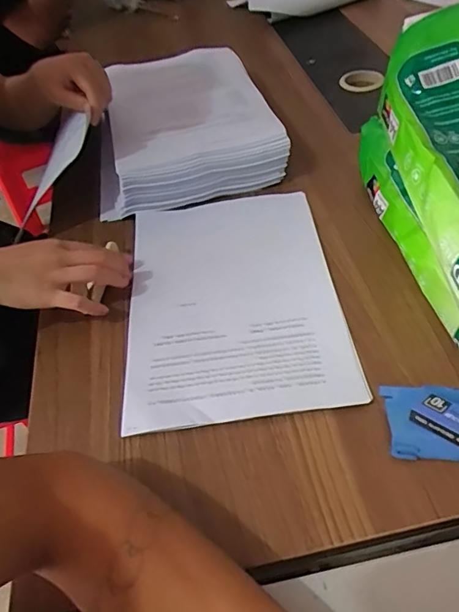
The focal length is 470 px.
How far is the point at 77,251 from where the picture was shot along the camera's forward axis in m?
0.47

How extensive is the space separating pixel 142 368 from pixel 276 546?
19.5 centimetres

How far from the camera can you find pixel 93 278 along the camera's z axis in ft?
1.54

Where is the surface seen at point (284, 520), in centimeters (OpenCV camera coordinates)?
(4.0, 15.6, 34.2)

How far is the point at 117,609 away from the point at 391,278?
0.37 meters

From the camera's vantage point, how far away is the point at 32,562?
0.28m

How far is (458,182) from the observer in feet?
1.26

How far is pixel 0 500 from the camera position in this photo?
286 mm

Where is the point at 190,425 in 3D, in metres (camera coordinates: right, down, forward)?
(-0.033, 0.100, 0.394)

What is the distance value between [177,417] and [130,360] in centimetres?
8.5

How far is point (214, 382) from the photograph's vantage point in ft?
1.38

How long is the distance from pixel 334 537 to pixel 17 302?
344 millimetres

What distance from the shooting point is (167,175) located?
57.3 centimetres

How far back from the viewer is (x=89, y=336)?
48.3cm

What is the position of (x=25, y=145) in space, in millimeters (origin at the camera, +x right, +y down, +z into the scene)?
(-560, -439, 1289)

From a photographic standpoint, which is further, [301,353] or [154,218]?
[154,218]

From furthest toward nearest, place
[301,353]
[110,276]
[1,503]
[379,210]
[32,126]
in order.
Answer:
[32,126] → [379,210] → [110,276] → [301,353] → [1,503]

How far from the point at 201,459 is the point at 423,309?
0.831ft

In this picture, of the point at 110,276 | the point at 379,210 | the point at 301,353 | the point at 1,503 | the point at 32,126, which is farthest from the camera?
the point at 32,126

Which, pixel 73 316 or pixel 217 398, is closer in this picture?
pixel 217 398

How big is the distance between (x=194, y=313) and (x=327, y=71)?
0.63 meters

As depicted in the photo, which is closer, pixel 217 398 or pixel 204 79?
pixel 217 398

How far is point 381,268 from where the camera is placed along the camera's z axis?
1.624ft
